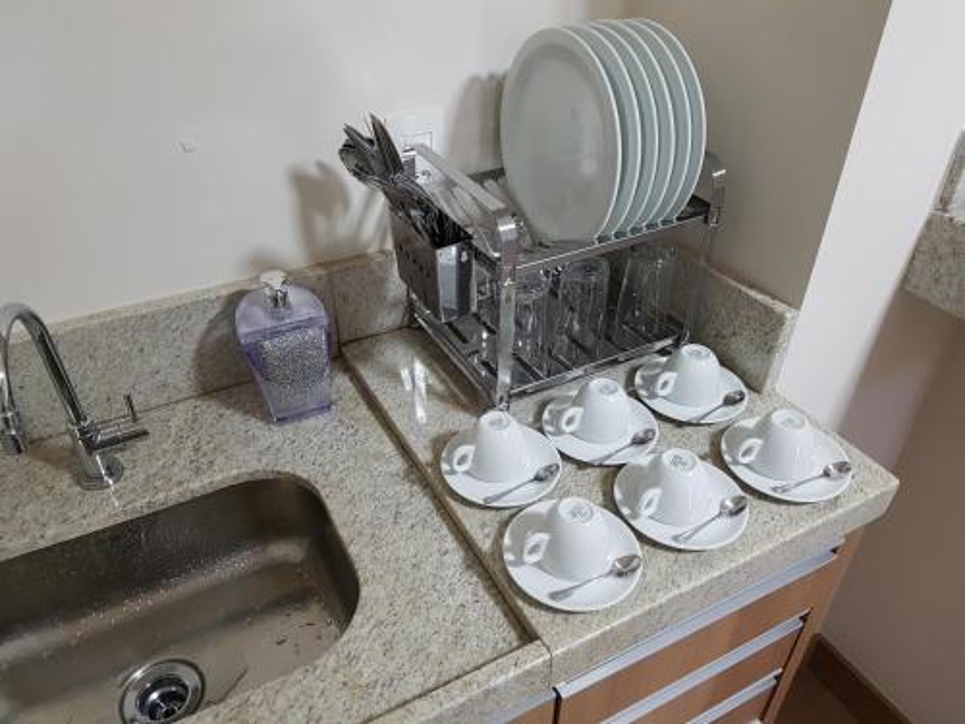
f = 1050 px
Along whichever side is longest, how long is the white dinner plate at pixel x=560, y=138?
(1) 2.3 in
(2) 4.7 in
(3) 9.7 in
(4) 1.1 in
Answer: (3)
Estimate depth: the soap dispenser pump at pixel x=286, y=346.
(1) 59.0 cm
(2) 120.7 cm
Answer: (2)
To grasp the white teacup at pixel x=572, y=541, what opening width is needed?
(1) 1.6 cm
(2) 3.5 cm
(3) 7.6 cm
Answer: (3)
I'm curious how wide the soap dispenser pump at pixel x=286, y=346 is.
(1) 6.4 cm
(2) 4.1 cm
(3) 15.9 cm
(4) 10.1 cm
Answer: (4)
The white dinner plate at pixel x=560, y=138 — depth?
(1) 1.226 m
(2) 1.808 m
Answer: (1)
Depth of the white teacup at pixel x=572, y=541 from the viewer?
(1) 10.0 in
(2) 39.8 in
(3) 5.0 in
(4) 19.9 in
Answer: (2)
